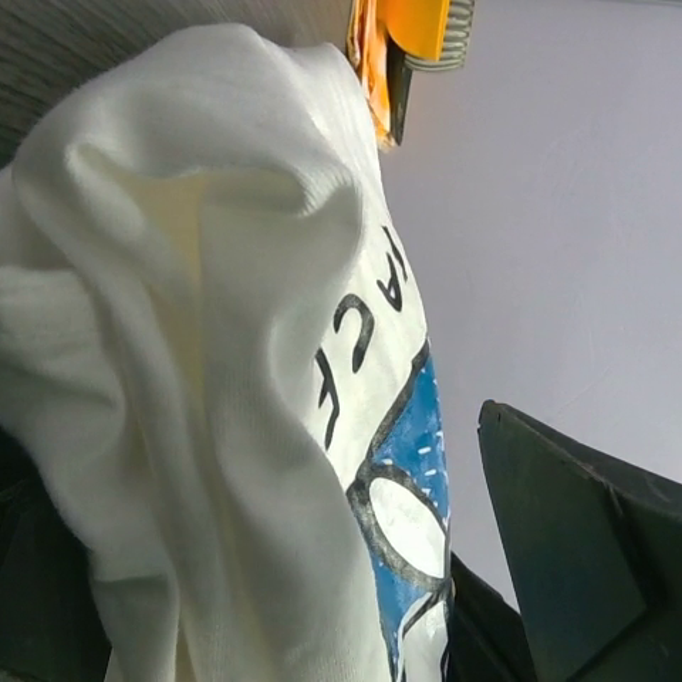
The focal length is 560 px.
Looking at the image, is the cloth at [176, 299] situated on the gripper's left or right?
Left.
